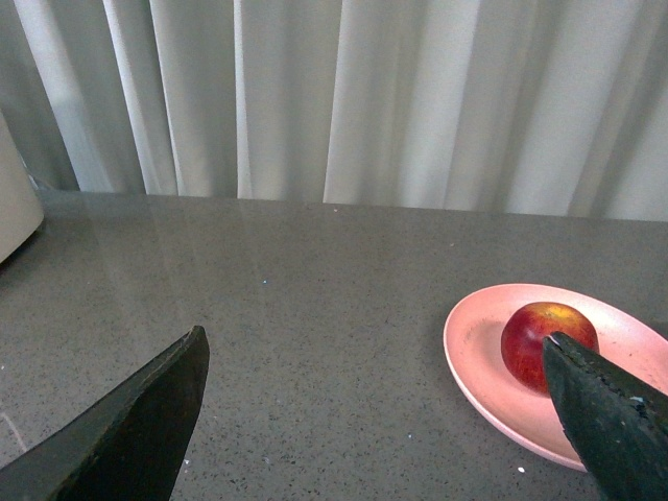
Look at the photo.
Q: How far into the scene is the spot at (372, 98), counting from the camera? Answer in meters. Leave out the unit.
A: 0.638
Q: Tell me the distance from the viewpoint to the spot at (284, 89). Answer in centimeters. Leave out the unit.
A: 64.1
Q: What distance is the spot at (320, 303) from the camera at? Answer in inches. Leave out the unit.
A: 19.6
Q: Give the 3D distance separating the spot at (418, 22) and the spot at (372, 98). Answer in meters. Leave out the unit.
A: 0.120
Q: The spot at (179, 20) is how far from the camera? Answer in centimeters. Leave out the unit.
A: 58.3
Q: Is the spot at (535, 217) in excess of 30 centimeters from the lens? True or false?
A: True.
